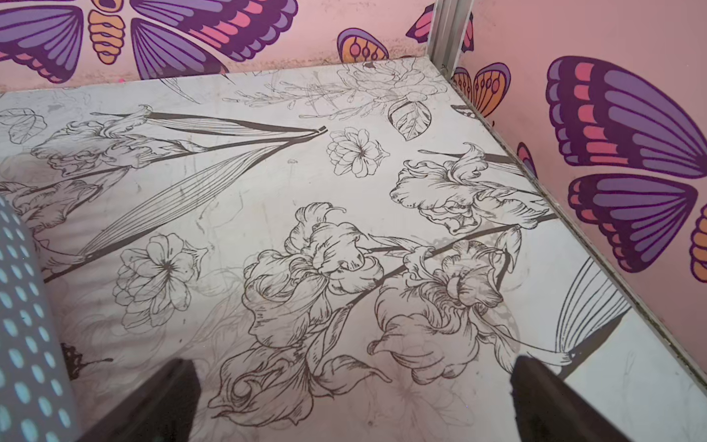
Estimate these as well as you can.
> Looking at this photo, is the storage box at pixel (11,284) farther from the camera than the surface at (191,13)?
no
> Estimate, in the real 3D scene, the distance from the storage box at pixel (11,284) to the surface at (427,151). I need it in m. Tell me briefly.
They're about 0.284 m apart.
> What's the depth of the surface at (108,347) in this frame in m? Tell me briefly.
About 0.192 m.
> For this image, determine the depth of the surface at (399,342). I need it in m. Tell me briefly.
Maybe 0.204 m.
> Does the surface at (347,239) appear deeper in the image than the surface at (42,100)?
no
> distance from camera to the surface at (534,331) in m? Tell me briefly.
Maybe 0.212 m.
> Depth estimate for the surface at (427,151), please. I need it in m. Tell me briefly.
Its depth is about 0.309 m.
